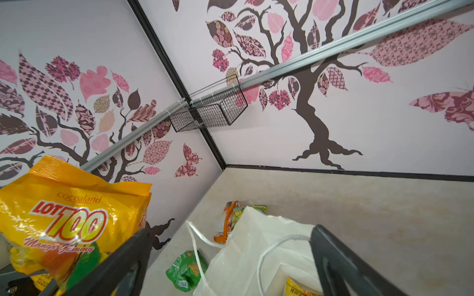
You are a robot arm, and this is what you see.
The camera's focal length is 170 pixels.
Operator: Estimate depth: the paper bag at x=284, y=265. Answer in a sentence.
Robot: The z-distance from the camera to the paper bag is 39.4 cm.
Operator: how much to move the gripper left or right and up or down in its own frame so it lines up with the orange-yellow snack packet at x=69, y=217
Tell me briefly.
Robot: It's 16.3 cm to the left and 5.6 cm down.
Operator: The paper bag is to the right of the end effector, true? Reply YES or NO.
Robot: YES
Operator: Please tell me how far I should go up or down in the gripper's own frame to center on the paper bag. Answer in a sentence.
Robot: In the gripper's frame, the paper bag sits relative to its pointing line, up or down, at 33.9 cm down.
